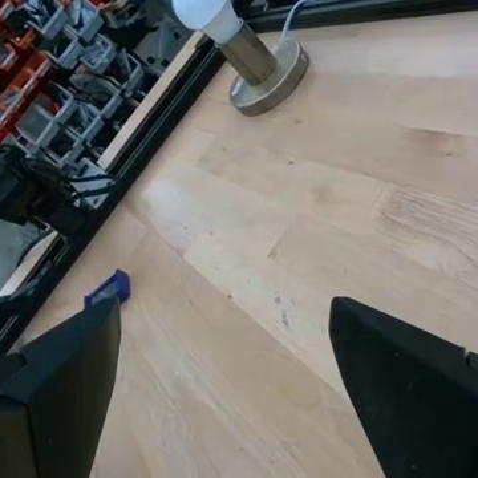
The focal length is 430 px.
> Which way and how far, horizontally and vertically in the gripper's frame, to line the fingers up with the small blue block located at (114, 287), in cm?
To center the small blue block located at (114, 287) on the tool axis, the gripper moves 8.7 centimetres left and 16.3 centimetres down.
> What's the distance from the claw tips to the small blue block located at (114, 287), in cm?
About 38.4 centimetres from the small blue block located at (114, 287).
